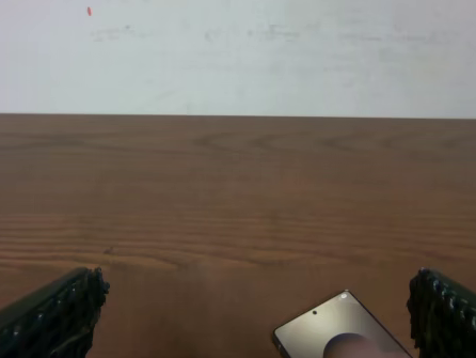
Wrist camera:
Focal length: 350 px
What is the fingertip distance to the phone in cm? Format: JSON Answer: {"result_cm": 19.2}
